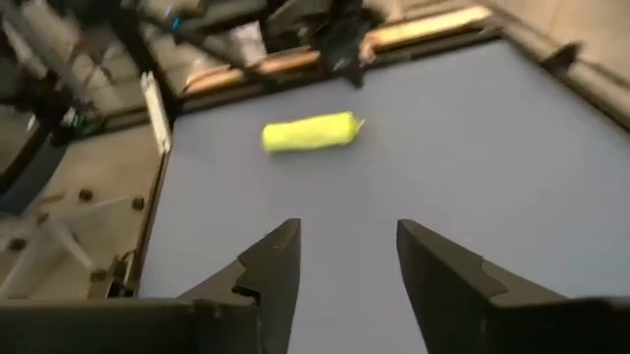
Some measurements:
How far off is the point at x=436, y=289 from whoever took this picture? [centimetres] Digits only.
7.7
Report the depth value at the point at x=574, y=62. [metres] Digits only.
0.535
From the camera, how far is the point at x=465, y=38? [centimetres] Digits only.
62.7
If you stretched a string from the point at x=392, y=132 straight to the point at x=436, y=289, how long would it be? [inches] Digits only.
18.3
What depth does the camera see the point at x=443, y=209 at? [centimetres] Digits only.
41.0
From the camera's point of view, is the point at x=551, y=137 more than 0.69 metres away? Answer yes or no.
no
